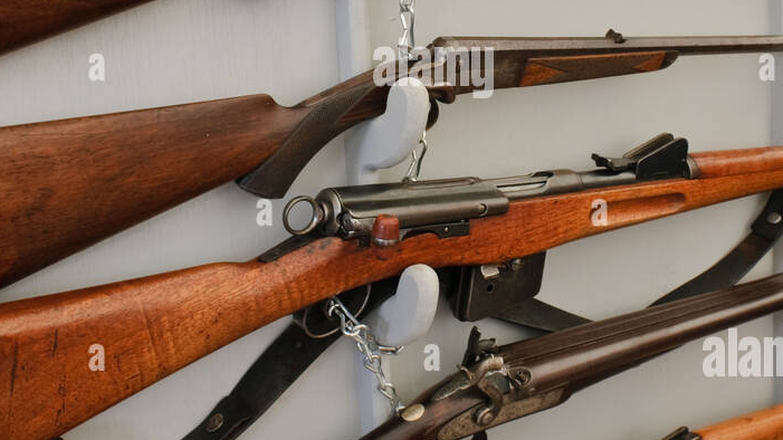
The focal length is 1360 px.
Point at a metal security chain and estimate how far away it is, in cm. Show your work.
Location: (366, 350)
Opposite edges: (335, 299), (401, 408)
Size in pixels = sqrt((401 - 335)^2 + (408 - 299)^2) = 127 px
Real size: about 11.6 cm
Depth = focal length * real size / size in pixels = 1360 * 11.6 / 127 = 124.2 cm
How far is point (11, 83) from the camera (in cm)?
109.3
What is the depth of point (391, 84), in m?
1.203
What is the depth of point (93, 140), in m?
1.053
